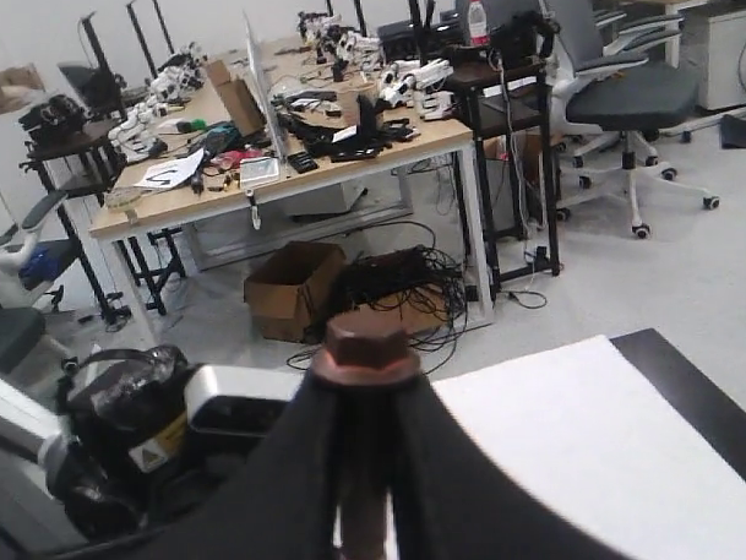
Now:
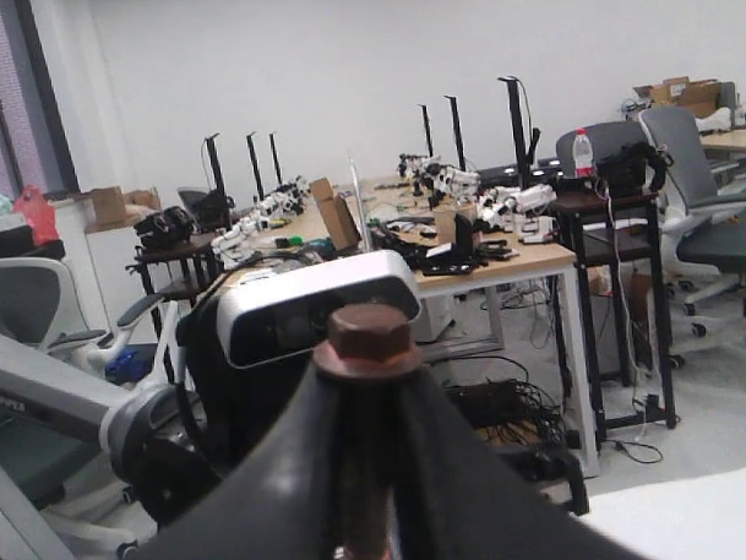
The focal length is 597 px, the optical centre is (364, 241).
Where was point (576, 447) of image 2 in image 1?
[474, 300]
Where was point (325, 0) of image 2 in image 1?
out of view
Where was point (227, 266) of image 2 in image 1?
[129, 158]
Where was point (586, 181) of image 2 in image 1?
[481, 51]
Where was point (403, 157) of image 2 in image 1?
[302, 16]
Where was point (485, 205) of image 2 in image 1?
[387, 81]
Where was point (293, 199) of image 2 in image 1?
[189, 72]
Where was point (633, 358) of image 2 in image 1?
[526, 214]
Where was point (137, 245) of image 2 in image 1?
[27, 141]
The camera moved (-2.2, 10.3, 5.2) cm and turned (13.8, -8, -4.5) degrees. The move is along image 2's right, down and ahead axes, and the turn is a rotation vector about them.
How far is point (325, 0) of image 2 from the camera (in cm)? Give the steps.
Same point in image 1: out of view, so can't triangulate
Depth ≈ 432.8 cm
